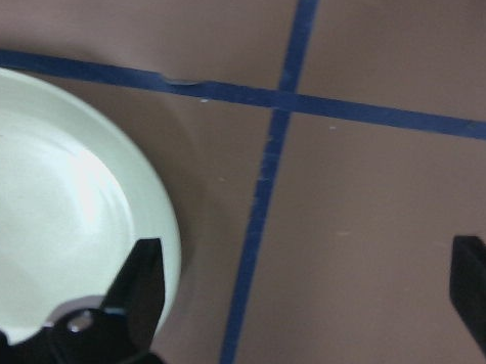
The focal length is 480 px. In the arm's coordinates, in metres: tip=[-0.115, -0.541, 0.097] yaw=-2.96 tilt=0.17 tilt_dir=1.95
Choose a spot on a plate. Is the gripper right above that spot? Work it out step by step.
Plate: pixel (52, 190)
Where the gripper would land: (290, 138)
Gap right in the image ≈ -0.125 m
Gap up in the image ≈ -0.023 m
Image right, in the arm's axes = (cos(yaw), sin(yaw)) = (cos(-2.96), sin(-2.96)) = (-0.984, -0.181)
Image up, in the arm's axes = (-sin(yaw), cos(yaw)) = (0.181, -0.984)
Move = gap right × image right + gap up × image up = -0.125 × (-0.984, -0.181) + (-0.023) × (0.181, -0.984) = (0.119, 0.045) m
New position = tip + move = (-0.115, -0.541) + (0.119, 0.045) = (0.004, -0.496) m
Distance to move = √(0.119² + 0.045²) = 0.127 m
Lined up (within 0.02 m)? 0.127 ≥ 0.02, so no
